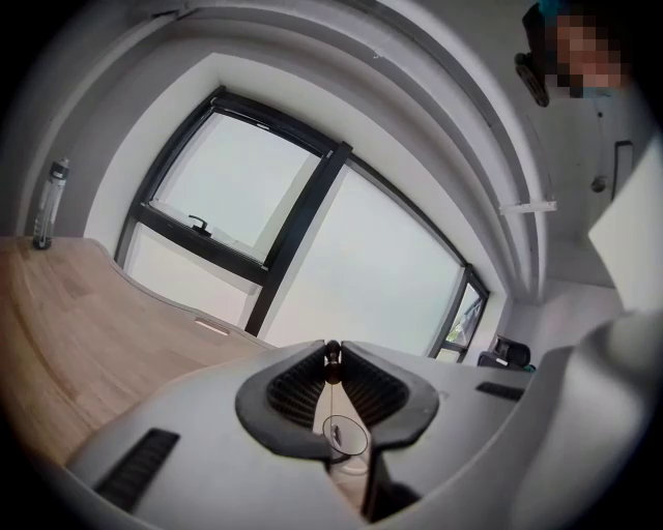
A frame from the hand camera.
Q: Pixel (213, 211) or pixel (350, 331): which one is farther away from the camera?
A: Pixel (350, 331)
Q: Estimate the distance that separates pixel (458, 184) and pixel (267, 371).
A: About 131.9 centimetres
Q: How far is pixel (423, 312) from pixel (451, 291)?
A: About 46.8 centimetres
